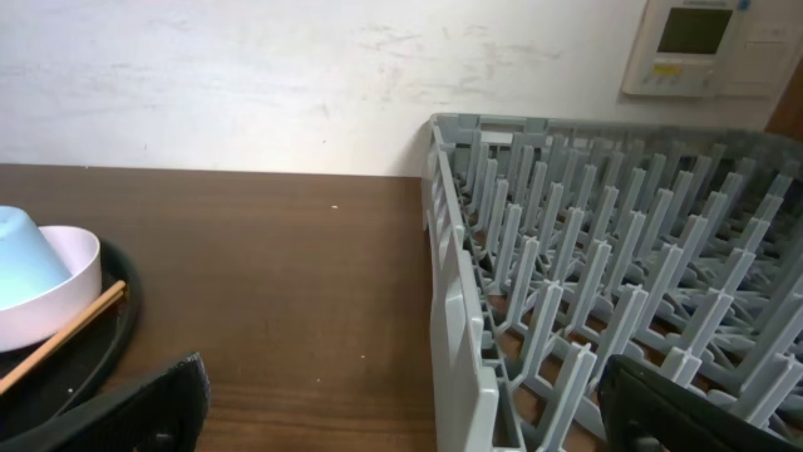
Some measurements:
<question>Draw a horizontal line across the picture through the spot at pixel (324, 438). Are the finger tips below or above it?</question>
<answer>above</answer>
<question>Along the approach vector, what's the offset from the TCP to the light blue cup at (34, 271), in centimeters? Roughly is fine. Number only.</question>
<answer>19</answer>
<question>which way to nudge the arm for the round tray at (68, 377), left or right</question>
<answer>left</answer>
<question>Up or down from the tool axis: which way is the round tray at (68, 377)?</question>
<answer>down</answer>
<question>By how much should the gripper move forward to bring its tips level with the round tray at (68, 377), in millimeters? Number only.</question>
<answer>140</answer>
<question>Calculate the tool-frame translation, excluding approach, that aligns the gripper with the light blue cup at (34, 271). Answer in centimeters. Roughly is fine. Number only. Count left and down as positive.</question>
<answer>28, 9</answer>
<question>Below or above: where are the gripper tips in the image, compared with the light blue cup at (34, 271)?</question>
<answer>below</answer>
